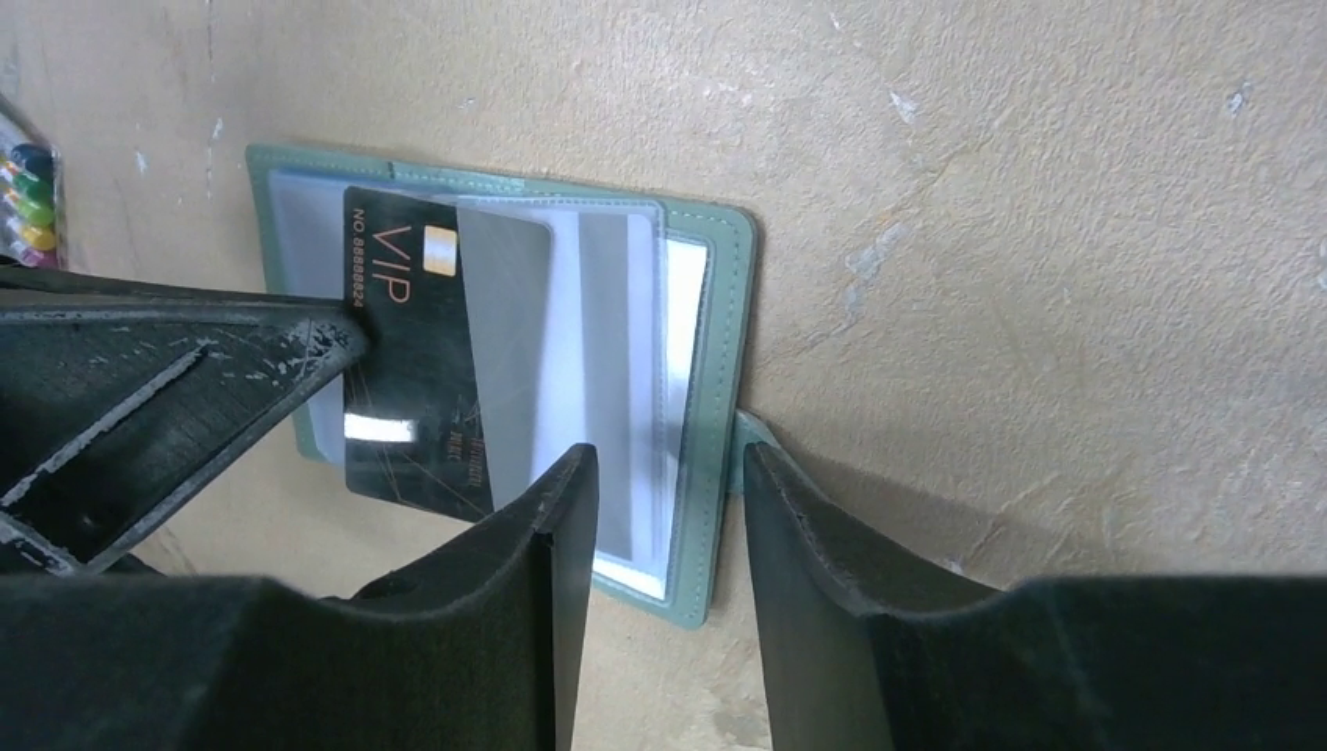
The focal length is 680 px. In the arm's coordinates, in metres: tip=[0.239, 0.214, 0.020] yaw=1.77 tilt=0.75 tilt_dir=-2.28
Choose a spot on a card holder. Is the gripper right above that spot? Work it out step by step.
Card holder: at (301, 179)
Going straight down, the gripper lands at: (688, 442)
Error right in the picture ≈ -0.124 m
Error up in the picture ≈ 0.057 m
Picture right, in the arm's axes = (cos(yaw), sin(yaw)) = (cos(1.77), sin(1.77)) = (-0.198, 0.980)
Picture up, in the arm's axes = (-sin(yaw), cos(yaw)) = (-0.980, -0.198)
Move = error right × picture right + error up × picture up = -0.124 × (-0.198, 0.980) + 0.057 × (-0.980, -0.198) = (-0.031, -0.133) m
Target = tip + move = (0.239, 0.214) + (-0.031, -0.133) = (0.208, 0.081) m
Distance to move = √((-0.031)² + (-0.133)²) = 0.137 m
Lined up (within 0.02 m)? 0.137 ≥ 0.02, so no
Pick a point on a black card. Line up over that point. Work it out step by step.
Black card: at (417, 465)
Going straight down, the gripper lands at: (688, 442)
Error right in the picture ≈ -0.085 m
Error up in the picture ≈ -0.023 m
Picture right, in the arm's axes = (cos(yaw), sin(yaw)) = (cos(1.77), sin(1.77)) = (-0.198, 0.980)
Picture up, in the arm's axes = (-sin(yaw), cos(yaw)) = (-0.980, -0.198)
Move = error right × picture right + error up × picture up = -0.085 × (-0.198, 0.980) + (-0.023) × (-0.980, -0.198) = (0.039, -0.079) m
Target = tip + move = (0.239, 0.214) + (0.039, -0.079) = (0.278, 0.135) m
Distance to move = √(0.039² + (-0.079)²) = 0.088 m
Already lined up (within 0.02 m)? 0.088 ≥ 0.02, so no
